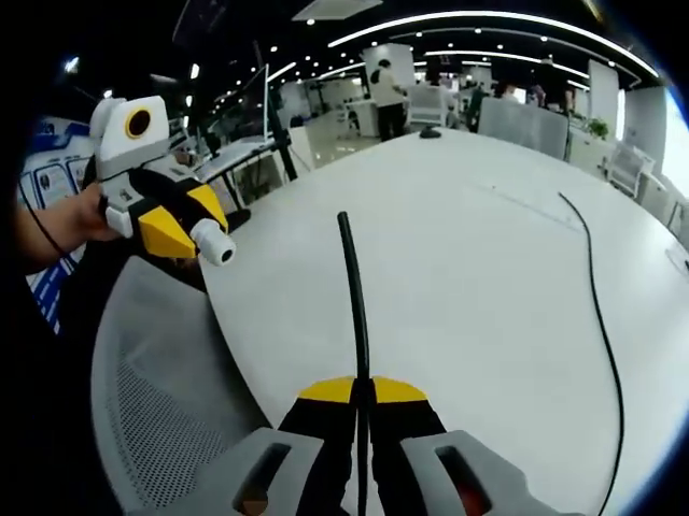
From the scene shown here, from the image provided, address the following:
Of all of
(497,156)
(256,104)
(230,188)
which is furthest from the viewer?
(230,188)

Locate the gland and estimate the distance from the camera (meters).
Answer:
(219, 252), 0.113 meters

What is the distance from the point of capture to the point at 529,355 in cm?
18.4

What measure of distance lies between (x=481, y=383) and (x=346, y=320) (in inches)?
6.75

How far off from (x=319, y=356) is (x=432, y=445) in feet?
0.689

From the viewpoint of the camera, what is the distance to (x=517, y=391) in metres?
0.161

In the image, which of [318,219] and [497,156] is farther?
[497,156]

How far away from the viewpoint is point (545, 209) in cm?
36.2

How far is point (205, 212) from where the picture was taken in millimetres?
131

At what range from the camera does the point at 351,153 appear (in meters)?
3.284

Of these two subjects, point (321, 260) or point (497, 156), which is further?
point (497, 156)

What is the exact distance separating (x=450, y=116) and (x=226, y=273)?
320.6 centimetres

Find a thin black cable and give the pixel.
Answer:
(353, 290)

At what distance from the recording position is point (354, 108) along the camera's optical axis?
11.400ft

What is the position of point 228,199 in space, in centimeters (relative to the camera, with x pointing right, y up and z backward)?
(-100.3, 53.8, -156.0)

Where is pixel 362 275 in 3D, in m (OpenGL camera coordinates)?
(0.011, -0.013, -0.319)

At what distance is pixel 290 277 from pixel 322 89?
5956 millimetres

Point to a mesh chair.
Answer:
[160,418]

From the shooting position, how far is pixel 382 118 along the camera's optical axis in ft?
9.630

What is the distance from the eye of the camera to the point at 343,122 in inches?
158.57
